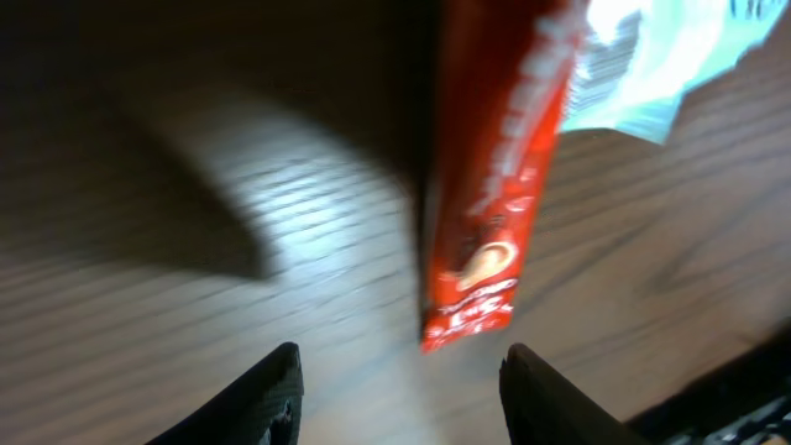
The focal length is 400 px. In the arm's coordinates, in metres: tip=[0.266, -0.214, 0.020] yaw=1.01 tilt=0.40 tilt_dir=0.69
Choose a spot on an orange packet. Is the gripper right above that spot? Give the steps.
Orange packet: at (509, 37)
Where the gripper would land: (355, 280)
Gap right in the image ≈ 0.027 m
Gap up in the image ≈ 0.069 m
Image right, in the arm's axes = (cos(yaw), sin(yaw)) = (cos(1.01), sin(1.01)) = (0.532, 0.847)
Image up, in the arm's axes = (-sin(yaw), cos(yaw)) = (-0.847, 0.532)
Move = gap right × image right + gap up × image up = 0.027 × (0.532, 0.847) + 0.069 × (-0.847, 0.532) = (-0.044, 0.060) m
New position = tip + move = (0.266, -0.214) + (-0.044, 0.060) = (0.222, -0.154) m
Length of the move = √((-0.044)² + 0.060²) = 0.074 m
Lined up (within 0.02 m)? 0.074 ≥ 0.02, so no
